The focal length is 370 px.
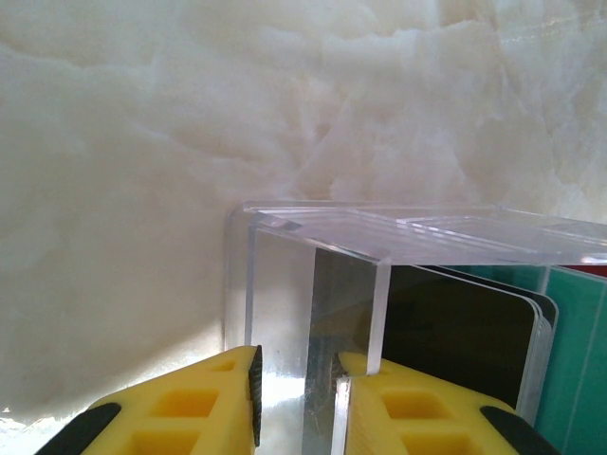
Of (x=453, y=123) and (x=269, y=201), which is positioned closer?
(x=269, y=201)

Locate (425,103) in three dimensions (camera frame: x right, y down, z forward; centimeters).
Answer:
(4.4, -4.4, 12.9)

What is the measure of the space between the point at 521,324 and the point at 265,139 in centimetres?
7.6

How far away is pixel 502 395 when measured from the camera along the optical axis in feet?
0.280

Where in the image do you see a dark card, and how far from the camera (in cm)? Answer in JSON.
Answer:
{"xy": [455, 332], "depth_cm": 9.1}

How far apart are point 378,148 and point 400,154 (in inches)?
0.41

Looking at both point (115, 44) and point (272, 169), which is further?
point (272, 169)

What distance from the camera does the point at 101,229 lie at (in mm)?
84

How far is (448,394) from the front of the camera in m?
0.067

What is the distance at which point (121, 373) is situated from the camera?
0.093 meters

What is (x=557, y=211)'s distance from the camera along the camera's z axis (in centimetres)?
19.6

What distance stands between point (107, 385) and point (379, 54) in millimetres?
119

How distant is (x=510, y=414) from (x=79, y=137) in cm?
9.6

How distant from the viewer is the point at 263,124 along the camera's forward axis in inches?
3.89

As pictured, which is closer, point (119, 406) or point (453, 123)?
point (119, 406)

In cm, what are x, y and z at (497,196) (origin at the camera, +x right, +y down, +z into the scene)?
(8.8, -1.5, 16.4)

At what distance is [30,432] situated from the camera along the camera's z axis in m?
0.085

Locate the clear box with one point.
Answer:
(313,228)

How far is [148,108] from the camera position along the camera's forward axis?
8.3cm
